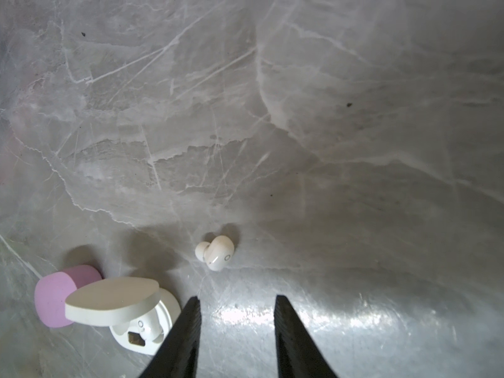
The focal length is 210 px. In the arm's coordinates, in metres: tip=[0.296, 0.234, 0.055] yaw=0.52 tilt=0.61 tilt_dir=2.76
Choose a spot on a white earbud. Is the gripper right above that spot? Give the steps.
White earbud: at (214, 252)
Going straight down, the gripper lands at: (259, 272)
Error right in the image: about -0.023 m
Error up in the image: about 0.013 m
Image right, in the arm's axes = (cos(yaw), sin(yaw)) = (cos(0.52), sin(0.52)) = (0.868, 0.497)
Image up, in the arm's axes = (-sin(yaw), cos(yaw)) = (-0.497, 0.868)
Move = error right * image right + error up * image up = -0.023 * (0.868, 0.497) + 0.013 * (-0.497, 0.868) = (-0.026, 0.000) m
Goal = tip + move = (0.296, 0.234) + (-0.026, 0.000) = (0.270, 0.234) m
Distance to move = sqrt((-0.026)^2 + 0.000^2) = 0.026 m
Lined up (within 0.02 m)? 0.026 >= 0.02, so no
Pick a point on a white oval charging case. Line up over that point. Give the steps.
White oval charging case: at (120, 303)
Going straight down, the gripper lands at: (259, 272)
Error right in the image: about -0.069 m
Error up in the image: about -0.011 m
Image right, in the arm's axes = (cos(yaw), sin(yaw)) = (cos(0.52), sin(0.52)) = (0.868, 0.497)
Image up, in the arm's axes = (-sin(yaw), cos(yaw)) = (-0.497, 0.868)
Move = error right * image right + error up * image up = -0.069 * (0.868, 0.497) + (-0.011) * (-0.497, 0.868) = (-0.054, -0.044) m
Goal = tip + move = (0.296, 0.234) + (-0.054, -0.044) = (0.242, 0.190) m
Distance to move = sqrt((-0.054)^2 + (-0.044)^2) = 0.070 m
Lined up before moving (within 0.02 m)? 0.070 >= 0.02, so no
